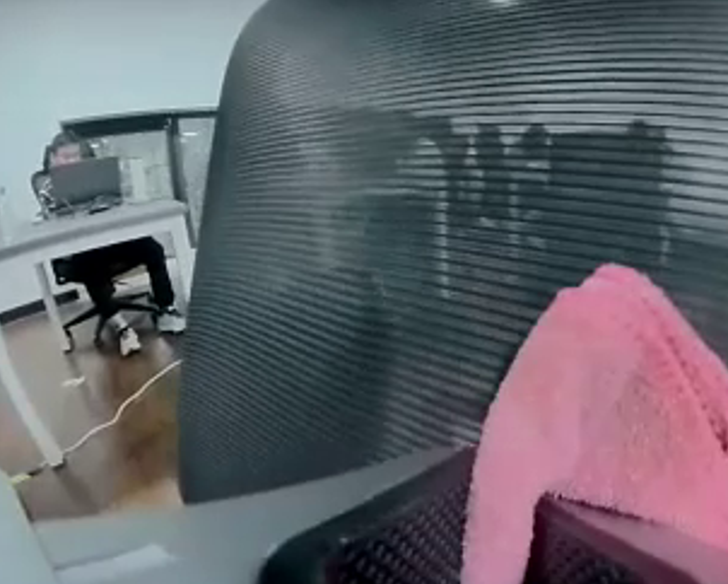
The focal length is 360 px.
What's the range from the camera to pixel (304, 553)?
Roughly 6.0 centimeters from the viewpoint.

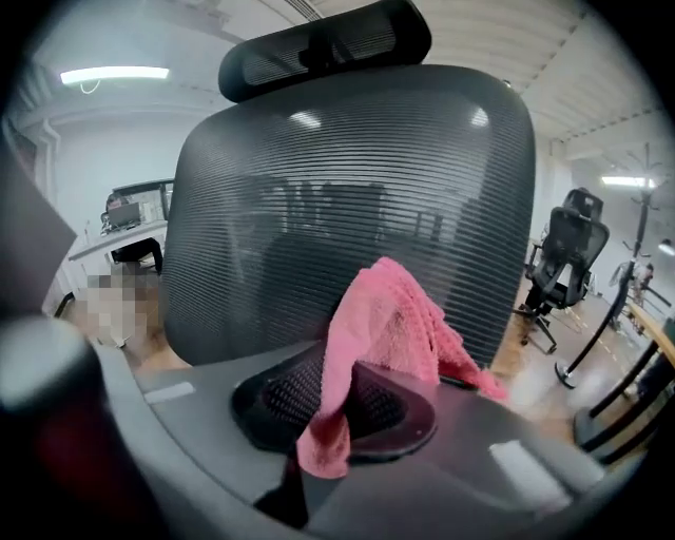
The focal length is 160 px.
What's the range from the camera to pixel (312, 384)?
Roughly 7.8 centimeters from the viewpoint.

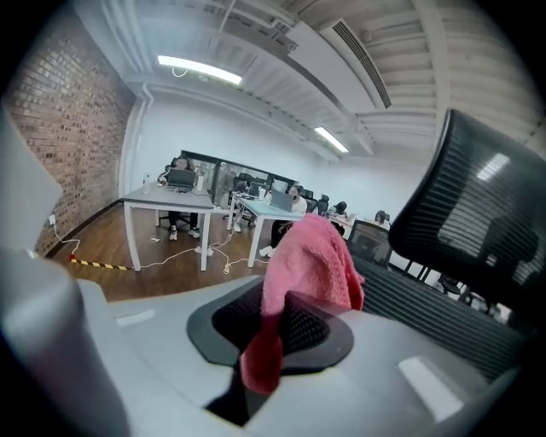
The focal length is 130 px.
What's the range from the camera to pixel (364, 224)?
Roughly 111.1 centimeters from the viewpoint.

